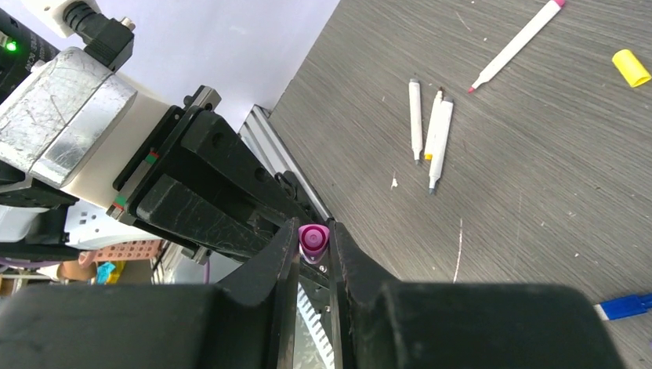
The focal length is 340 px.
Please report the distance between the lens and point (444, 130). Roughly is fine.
0.38 m
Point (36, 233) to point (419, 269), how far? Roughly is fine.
0.46 m
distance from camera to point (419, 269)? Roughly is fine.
0.37 m
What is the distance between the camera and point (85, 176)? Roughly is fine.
0.14 m
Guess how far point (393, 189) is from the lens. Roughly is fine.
0.42 m
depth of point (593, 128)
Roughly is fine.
0.29 m
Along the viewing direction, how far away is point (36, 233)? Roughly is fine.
0.40 m
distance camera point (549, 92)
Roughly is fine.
0.32 m
